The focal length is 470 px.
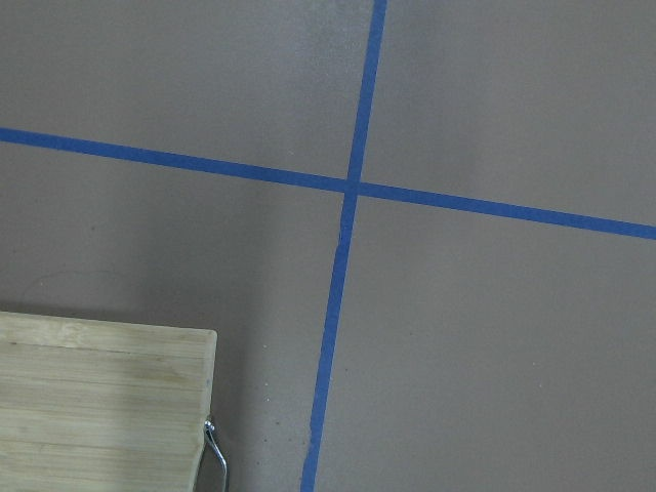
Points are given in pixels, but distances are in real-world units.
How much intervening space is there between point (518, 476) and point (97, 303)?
1.142 ft

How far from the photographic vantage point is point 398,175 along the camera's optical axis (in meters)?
0.368

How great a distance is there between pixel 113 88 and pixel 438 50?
0.828 ft

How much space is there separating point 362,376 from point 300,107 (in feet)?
0.699

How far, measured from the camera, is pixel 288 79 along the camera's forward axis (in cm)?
36.5

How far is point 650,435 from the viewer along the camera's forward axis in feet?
1.224

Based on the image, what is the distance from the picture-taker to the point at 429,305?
367 mm

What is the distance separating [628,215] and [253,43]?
32.5 cm

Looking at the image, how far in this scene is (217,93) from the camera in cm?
36.2

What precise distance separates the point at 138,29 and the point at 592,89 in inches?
14.13

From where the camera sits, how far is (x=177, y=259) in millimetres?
358

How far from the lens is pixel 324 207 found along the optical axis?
365 millimetres

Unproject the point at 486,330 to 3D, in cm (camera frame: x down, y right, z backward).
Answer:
(6.7, 12.3, -36.9)

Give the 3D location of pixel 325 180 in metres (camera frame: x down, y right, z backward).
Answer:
(-0.049, -0.002, -0.365)

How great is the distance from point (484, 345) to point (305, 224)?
6.60 inches

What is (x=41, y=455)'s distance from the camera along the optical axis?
331 millimetres

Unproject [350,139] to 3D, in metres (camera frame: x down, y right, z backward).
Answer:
(-0.081, 0.017, -0.367)

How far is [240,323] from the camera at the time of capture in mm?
359
